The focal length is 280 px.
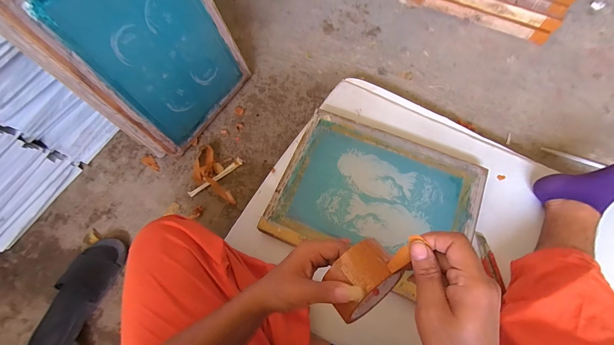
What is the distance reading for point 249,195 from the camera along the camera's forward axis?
76.5 cm

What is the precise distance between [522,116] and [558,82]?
175 mm

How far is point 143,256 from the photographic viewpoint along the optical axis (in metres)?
0.495

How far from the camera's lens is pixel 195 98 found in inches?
30.74

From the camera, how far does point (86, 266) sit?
2.157 feet

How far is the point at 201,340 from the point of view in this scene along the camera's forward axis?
33.0cm

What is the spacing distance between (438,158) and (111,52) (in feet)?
2.515

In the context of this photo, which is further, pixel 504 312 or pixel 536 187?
pixel 536 187

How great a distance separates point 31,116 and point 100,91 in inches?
9.03

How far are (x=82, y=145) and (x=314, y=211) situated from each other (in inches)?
26.92

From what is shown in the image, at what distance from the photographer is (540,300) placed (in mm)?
493

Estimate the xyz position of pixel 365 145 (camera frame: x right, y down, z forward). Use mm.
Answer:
(147, -68, 698)

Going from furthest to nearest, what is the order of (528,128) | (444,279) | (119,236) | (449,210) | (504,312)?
1. (528,128)
2. (119,236)
3. (449,210)
4. (504,312)
5. (444,279)

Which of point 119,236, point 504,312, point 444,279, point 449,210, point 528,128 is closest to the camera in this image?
point 444,279

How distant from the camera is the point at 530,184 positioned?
2.185 ft

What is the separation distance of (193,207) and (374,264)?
591mm

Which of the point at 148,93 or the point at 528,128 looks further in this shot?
the point at 528,128

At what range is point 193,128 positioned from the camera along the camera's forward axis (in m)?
0.806

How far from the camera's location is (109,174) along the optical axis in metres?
0.801

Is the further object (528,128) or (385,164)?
(528,128)

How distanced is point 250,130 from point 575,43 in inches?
42.35

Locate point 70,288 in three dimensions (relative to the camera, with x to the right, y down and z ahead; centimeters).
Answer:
(-54.1, 26.4, 63.2)

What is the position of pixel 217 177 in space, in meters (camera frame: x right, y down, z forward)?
(-0.253, 0.015, 0.781)
